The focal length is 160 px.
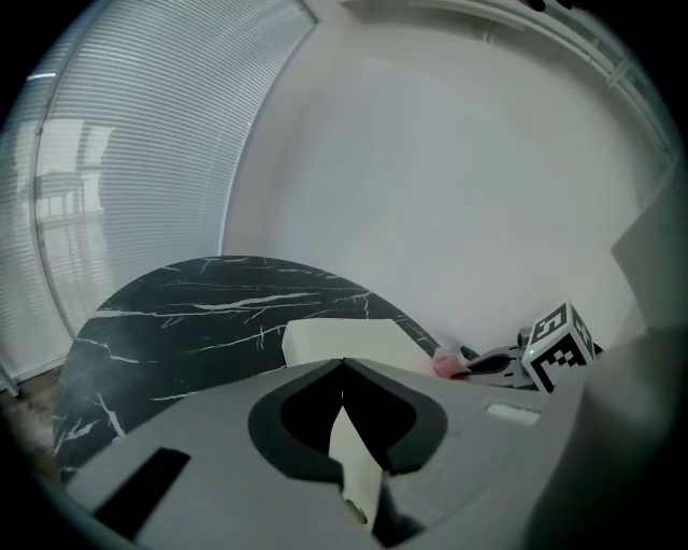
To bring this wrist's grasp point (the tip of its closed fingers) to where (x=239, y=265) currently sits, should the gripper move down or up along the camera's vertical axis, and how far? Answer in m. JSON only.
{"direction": "up", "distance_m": 0.082}

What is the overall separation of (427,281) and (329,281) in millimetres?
524

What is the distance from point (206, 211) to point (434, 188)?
1.268 metres

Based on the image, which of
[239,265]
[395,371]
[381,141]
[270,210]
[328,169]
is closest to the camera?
[395,371]

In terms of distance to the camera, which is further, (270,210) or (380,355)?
(270,210)

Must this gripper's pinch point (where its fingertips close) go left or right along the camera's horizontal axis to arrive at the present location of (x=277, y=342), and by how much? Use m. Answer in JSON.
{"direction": "left", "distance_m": 0.122}

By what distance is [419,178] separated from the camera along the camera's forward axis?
0.703 metres

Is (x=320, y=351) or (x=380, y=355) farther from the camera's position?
(x=380, y=355)

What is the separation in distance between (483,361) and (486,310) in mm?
704

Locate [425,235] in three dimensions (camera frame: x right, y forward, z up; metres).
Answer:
(0.406, 0.748, 0.199)

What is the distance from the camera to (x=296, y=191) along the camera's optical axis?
983mm

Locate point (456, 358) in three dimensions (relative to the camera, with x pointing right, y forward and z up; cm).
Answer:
(16.7, 19.7, -12.3)

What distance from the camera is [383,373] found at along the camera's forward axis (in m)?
0.077

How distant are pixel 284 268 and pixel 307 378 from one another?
51.0cm

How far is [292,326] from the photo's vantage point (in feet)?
0.735

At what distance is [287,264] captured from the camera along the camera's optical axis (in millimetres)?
576

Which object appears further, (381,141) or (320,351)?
(381,141)

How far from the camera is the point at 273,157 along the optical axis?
0.904 metres

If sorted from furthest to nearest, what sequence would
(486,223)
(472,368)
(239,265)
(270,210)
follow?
1. (270,210)
2. (486,223)
3. (239,265)
4. (472,368)

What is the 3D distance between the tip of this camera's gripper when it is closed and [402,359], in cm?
18.5

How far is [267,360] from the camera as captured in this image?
21.8cm

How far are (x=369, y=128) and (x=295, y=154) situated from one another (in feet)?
1.698

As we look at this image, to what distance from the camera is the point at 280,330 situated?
11.23 inches

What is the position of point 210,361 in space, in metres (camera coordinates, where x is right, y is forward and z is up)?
(-0.186, 0.172, -0.120)

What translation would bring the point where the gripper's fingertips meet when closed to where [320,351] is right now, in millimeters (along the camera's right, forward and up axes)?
(-38, 92, -48)

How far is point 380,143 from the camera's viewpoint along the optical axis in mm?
734

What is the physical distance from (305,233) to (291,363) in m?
0.918
